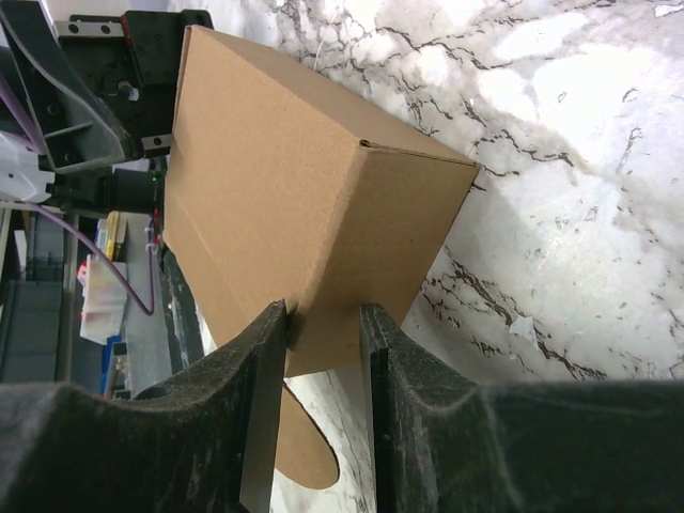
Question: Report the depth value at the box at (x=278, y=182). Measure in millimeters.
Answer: 152

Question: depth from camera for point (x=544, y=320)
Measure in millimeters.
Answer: 124

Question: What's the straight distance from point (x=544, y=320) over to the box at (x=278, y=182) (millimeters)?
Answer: 99

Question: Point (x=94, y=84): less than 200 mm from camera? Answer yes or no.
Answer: no

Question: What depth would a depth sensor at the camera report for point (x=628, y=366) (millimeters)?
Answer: 105

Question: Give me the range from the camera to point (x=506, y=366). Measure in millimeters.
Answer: 134

